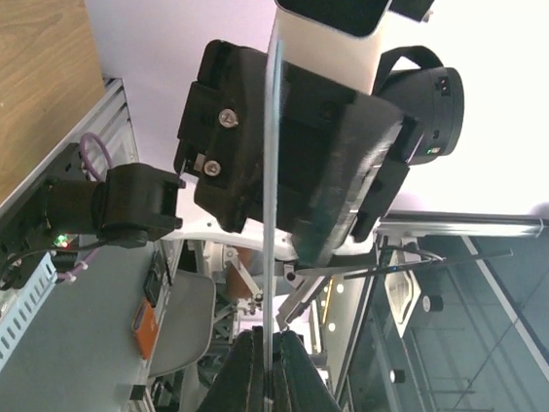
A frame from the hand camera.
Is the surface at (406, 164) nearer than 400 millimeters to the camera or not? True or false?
True.
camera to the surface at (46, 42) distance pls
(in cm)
43.3 centimeters.
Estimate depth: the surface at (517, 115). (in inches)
26.9 inches.
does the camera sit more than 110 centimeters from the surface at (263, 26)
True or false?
False.
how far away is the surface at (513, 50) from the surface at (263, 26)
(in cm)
39.6 centimeters.
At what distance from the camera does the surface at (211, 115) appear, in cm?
17.4 centimeters.
